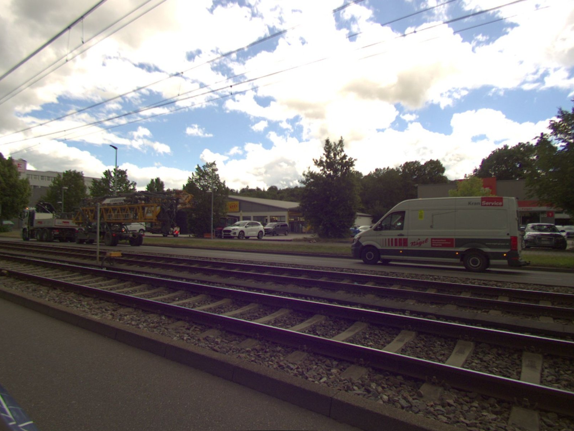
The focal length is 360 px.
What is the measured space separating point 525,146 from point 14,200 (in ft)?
311

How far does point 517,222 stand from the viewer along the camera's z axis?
37.3 ft

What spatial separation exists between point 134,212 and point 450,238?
1976cm

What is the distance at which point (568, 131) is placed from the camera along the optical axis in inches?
741

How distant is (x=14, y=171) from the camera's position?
53480mm

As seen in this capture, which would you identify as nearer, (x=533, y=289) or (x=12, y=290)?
(x=12, y=290)

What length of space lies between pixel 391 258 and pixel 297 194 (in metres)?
14.5

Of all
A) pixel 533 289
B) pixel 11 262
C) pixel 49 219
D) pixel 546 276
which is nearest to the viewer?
pixel 533 289

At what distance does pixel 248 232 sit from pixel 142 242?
9.49m

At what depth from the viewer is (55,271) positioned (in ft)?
34.4

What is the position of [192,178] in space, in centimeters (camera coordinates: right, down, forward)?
(-935, -355, 3508)

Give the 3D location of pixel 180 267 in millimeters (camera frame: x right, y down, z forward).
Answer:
(-3694, 1731, 12322)

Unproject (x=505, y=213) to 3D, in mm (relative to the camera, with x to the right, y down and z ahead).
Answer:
(6992, -67, 11594)

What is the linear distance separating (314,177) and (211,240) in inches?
428

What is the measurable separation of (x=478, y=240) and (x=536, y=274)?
2001mm

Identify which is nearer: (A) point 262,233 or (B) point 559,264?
(B) point 559,264

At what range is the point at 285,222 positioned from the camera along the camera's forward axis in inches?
2442

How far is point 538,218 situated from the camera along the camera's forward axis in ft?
36.5

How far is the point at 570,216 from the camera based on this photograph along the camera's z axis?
20.6 m

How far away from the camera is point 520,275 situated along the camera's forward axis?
10972mm

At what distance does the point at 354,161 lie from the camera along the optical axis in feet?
86.9

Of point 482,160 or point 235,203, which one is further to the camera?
point 482,160

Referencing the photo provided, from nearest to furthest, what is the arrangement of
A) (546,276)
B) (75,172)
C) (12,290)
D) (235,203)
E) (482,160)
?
(12,290) → (546,276) → (75,172) → (235,203) → (482,160)
